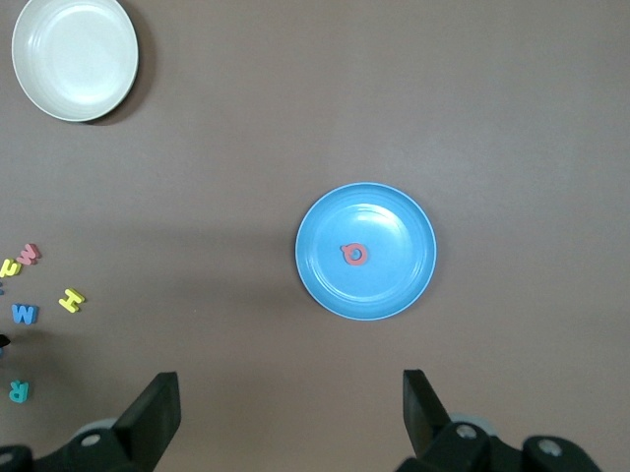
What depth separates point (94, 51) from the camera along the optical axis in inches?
22.67

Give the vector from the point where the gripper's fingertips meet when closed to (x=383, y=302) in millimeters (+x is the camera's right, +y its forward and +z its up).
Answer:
(107, 390, -35)

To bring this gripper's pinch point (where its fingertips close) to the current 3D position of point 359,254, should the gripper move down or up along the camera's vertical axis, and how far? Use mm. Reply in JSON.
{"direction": "up", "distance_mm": 35}

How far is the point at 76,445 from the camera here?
0.329ft

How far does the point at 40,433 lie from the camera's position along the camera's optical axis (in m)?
0.656

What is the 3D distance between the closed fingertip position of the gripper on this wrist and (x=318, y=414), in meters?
0.483

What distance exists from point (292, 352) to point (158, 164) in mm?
357

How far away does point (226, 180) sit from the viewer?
0.576 m

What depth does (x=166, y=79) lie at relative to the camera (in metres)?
0.572

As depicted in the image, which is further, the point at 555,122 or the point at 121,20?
the point at 121,20

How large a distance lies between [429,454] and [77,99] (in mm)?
689

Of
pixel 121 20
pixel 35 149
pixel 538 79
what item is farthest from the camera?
pixel 35 149

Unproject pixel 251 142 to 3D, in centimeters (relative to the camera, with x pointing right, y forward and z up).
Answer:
(-9.8, 56.7, 14.2)

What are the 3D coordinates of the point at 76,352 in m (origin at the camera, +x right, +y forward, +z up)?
(-0.404, 0.632, -0.193)

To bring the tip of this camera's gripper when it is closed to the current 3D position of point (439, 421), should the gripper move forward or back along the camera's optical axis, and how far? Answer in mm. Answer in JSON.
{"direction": "back", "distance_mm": 50}

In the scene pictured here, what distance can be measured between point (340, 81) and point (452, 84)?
0.514 ft

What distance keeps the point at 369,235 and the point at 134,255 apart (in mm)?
372

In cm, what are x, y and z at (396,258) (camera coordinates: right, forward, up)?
(11.4, 55.1, -3.0)

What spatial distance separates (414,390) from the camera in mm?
131

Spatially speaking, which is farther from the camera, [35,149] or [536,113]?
[35,149]

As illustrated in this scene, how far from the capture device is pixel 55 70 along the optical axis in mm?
585

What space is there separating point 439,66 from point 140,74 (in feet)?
1.453

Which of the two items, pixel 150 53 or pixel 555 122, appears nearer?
pixel 555 122

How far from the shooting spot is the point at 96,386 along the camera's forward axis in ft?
2.082

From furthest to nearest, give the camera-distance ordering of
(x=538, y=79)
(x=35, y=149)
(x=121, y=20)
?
(x=35, y=149) > (x=121, y=20) > (x=538, y=79)

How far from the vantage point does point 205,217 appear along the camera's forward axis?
58.5 cm

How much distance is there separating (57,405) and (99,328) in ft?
0.540
